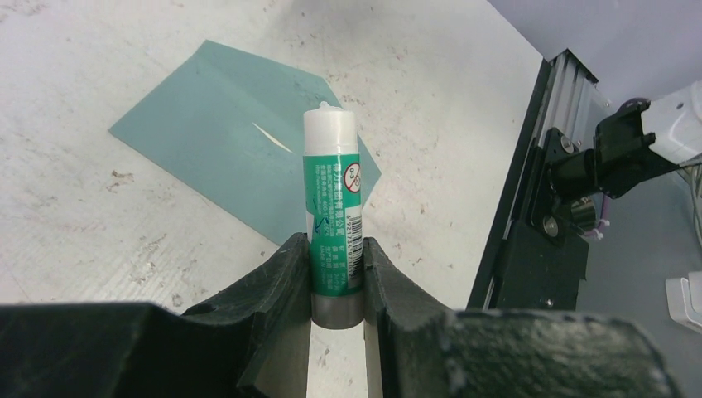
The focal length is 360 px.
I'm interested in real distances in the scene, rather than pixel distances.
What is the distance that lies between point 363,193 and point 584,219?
0.368m

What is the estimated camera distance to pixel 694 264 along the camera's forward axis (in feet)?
2.187

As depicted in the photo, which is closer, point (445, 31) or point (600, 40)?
point (445, 31)

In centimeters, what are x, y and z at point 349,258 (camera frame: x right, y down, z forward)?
(0.0, 1.8, 11.9)

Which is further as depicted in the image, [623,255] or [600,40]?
[600,40]

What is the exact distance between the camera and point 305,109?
1.241 ft

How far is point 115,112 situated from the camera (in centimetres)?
29.4

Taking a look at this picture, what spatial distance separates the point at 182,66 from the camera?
33.1cm

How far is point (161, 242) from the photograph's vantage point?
28.2 cm

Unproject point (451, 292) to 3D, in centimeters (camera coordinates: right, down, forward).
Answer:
(11.4, 9.8, 39.6)

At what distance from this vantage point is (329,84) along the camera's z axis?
40.3 centimetres

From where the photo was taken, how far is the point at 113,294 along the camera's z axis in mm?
259

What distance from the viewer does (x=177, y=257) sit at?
0.933 feet

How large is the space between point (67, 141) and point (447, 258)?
0.372 metres

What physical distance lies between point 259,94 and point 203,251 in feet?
0.543

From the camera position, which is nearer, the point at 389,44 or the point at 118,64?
the point at 118,64

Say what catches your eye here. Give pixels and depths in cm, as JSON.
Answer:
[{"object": "glue tube", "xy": [333, 208], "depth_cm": 11.3}]

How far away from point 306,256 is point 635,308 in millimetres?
639
